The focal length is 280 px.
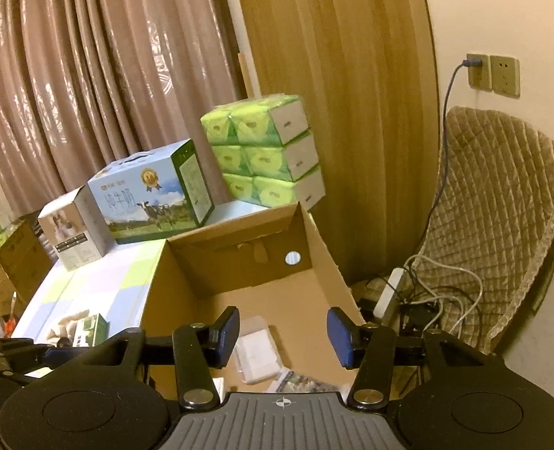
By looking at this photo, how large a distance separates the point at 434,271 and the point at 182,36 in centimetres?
151.6

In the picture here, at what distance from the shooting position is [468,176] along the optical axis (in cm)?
58.3

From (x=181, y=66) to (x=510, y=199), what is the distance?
4.792ft

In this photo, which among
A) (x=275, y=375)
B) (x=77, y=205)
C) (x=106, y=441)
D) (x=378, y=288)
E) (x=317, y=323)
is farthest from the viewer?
(x=378, y=288)

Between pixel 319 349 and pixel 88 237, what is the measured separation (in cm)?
63.5

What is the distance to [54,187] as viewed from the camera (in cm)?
136.8

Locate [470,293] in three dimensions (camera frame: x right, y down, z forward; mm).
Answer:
(496, 169, 610)

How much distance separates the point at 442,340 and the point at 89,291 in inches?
27.81

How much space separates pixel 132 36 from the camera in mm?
1146

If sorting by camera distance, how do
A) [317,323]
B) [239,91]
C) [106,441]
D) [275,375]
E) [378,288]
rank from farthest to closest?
[239,91] > [378,288] > [317,323] > [275,375] > [106,441]

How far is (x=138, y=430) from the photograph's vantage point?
0.134 feet

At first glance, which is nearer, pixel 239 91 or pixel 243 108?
pixel 243 108

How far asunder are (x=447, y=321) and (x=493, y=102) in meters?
0.563

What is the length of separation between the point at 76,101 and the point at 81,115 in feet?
0.285

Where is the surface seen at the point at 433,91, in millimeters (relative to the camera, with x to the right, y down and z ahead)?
(439, -387, 680)

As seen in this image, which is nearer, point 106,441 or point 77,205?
point 106,441

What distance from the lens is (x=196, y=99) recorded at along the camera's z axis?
4.503 ft

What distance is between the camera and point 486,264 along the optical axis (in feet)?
1.787

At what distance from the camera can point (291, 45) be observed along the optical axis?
1.957 ft

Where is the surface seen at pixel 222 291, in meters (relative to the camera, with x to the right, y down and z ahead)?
(-0.092, 0.110, 0.472)

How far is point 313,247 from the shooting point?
0.412 metres

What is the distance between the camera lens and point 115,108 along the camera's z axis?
1.278m

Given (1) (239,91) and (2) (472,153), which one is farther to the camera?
(1) (239,91)
